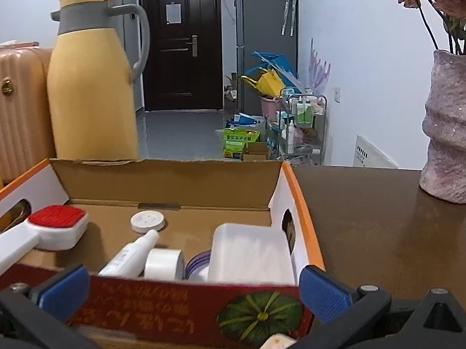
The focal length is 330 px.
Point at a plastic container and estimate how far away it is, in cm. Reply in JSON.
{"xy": [246, 253], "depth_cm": 24.0}
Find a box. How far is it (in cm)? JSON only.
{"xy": [253, 150], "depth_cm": 221.3}
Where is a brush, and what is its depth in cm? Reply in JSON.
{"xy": [52, 229], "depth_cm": 27.2}
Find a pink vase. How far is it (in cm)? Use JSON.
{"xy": [459, 121], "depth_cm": 35.8}
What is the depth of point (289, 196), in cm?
32.9
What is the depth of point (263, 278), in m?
0.218
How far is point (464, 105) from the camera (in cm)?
34.5
